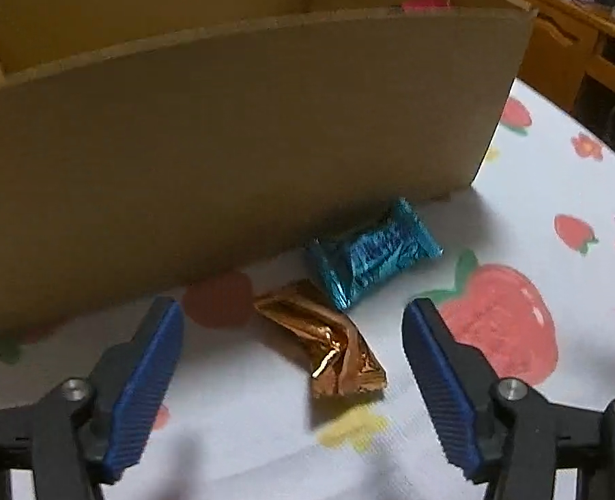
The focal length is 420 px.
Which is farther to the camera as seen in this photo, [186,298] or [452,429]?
[186,298]

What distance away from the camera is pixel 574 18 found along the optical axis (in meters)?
0.922

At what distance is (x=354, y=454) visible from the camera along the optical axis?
152mm

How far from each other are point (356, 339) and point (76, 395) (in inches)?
4.43

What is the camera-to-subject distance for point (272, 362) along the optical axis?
176 millimetres

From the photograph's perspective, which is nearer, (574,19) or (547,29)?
(574,19)

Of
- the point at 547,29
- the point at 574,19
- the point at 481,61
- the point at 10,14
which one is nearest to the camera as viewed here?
the point at 481,61

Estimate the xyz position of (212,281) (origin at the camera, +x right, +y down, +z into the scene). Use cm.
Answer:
(-4.5, 1.6, 19.8)

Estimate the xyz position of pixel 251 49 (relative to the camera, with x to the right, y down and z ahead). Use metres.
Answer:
(-0.017, -0.060, 0.115)

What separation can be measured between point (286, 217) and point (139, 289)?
7.6 cm

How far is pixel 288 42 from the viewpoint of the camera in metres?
0.119

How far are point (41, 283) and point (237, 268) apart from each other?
0.307 feet

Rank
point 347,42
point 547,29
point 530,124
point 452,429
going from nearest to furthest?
1. point 452,429
2. point 347,42
3. point 530,124
4. point 547,29

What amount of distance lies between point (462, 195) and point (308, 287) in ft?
0.400

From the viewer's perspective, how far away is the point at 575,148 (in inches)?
11.73

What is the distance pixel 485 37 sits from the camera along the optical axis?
0.509 feet

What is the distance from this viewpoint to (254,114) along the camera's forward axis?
136 millimetres

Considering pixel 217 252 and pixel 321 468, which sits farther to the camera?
pixel 217 252

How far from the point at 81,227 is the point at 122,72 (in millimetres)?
64

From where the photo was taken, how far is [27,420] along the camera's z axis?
2.68 inches

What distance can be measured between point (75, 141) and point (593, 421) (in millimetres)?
155

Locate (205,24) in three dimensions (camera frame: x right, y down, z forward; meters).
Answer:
(-0.087, -0.190, 0.312)

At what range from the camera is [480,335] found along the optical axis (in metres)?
0.189
